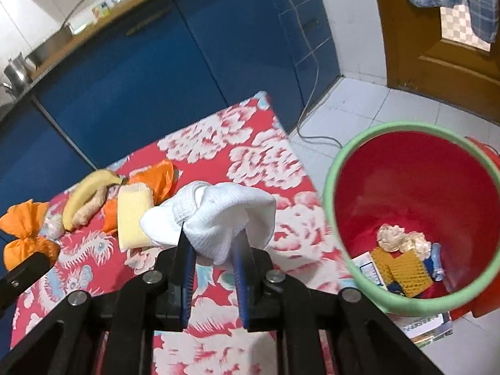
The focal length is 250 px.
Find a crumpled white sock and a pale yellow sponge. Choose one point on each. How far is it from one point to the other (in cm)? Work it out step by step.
Crumpled white sock: pixel (215, 218), depth ~ 10.1 cm
Pale yellow sponge: pixel (133, 218), depth ~ 29.3 cm
Difference in the image plane ~ 11.0 cm
Depth difference = 29.3 - 10.1 = 19.2 cm
Total distance = sqrt(difference in the image plane**2 + depth difference**2) = sqrt(11.0**2 + 19.2**2) = 22.1 cm
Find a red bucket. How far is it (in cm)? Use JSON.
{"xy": [417, 181], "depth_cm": 29.1}
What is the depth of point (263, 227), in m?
0.125
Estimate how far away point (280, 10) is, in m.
0.820
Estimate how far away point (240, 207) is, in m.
0.107
